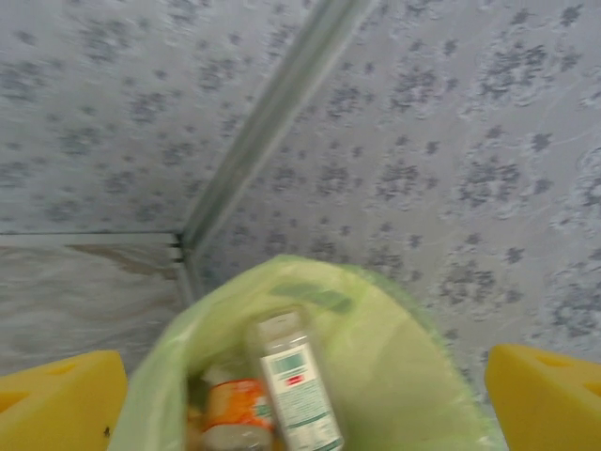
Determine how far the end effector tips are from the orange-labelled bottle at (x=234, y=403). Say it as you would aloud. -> Twenty-seven centimetres
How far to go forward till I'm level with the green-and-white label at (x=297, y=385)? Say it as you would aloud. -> Fourteen centimetres
